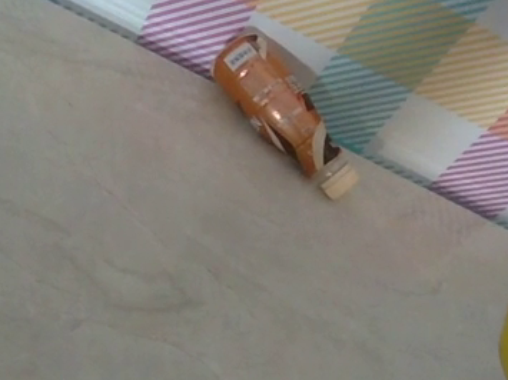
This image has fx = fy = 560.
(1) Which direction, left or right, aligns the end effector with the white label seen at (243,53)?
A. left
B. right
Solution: B
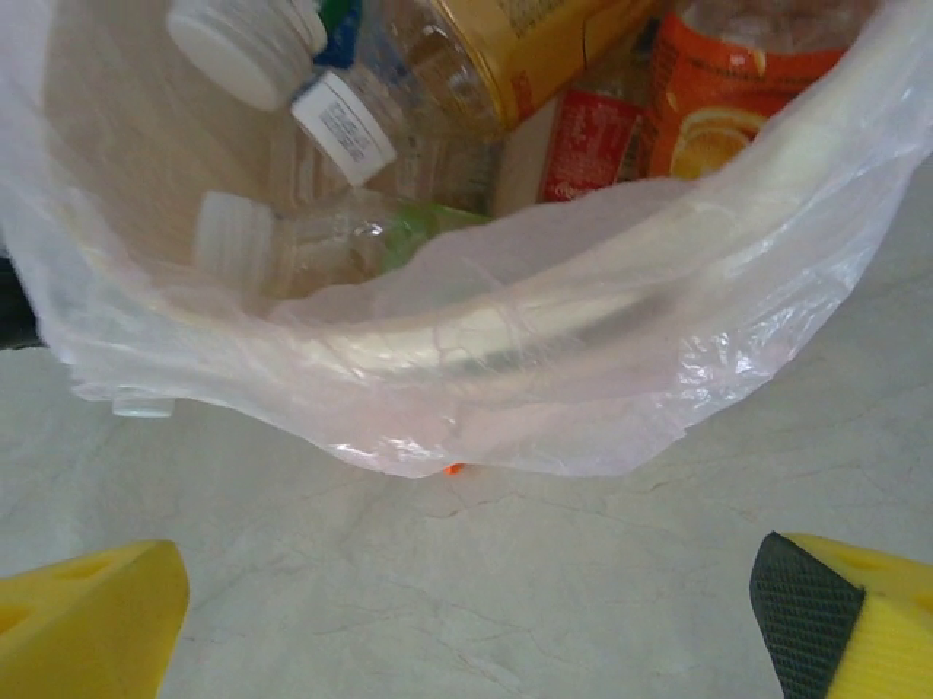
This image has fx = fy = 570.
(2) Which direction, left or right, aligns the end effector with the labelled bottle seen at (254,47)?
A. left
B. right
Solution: A
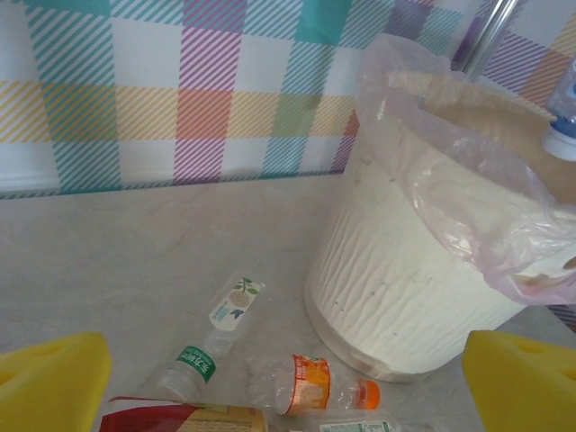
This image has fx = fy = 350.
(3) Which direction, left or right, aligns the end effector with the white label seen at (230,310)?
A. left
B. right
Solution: A
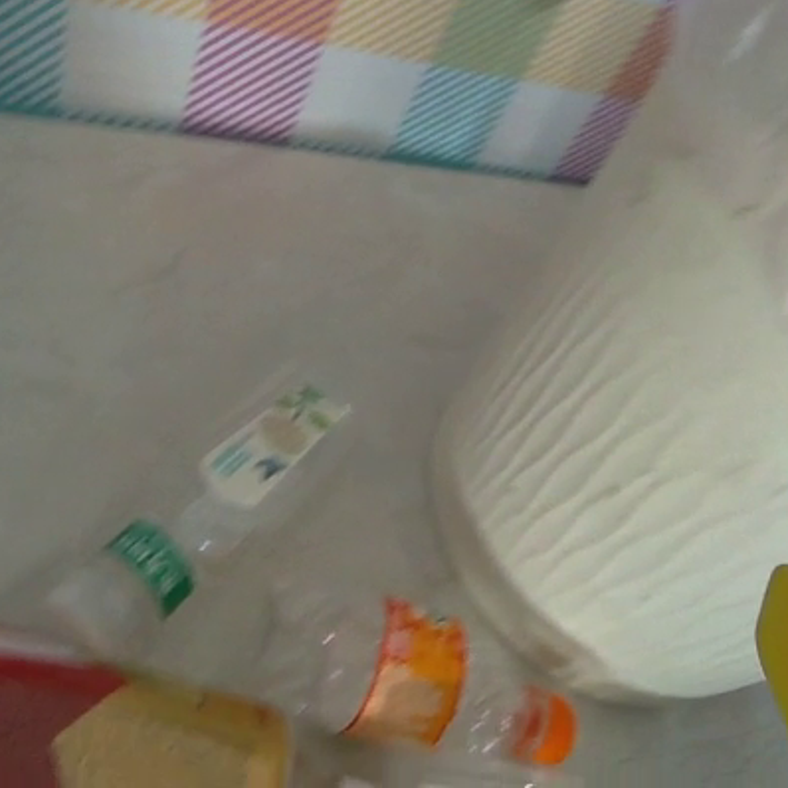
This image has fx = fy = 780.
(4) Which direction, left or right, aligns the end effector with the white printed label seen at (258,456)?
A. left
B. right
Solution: A
